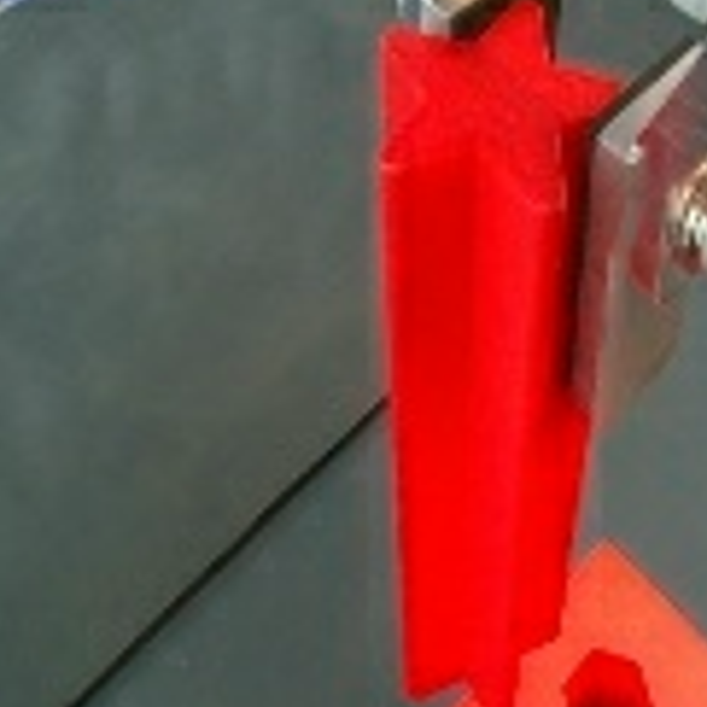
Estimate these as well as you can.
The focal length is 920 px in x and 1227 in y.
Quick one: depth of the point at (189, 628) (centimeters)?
Approximately 45.0 centimeters.
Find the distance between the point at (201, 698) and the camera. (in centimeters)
I'd estimate 42.8 centimeters.
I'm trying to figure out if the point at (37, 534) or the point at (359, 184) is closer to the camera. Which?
Pretty sure it's the point at (37, 534).
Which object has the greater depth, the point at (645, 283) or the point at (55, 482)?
The point at (55, 482) is the farther one.
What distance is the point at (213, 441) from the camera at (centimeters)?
It's 46.1 centimeters away.
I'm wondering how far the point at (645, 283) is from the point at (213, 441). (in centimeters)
Roughly 36.3 centimeters.
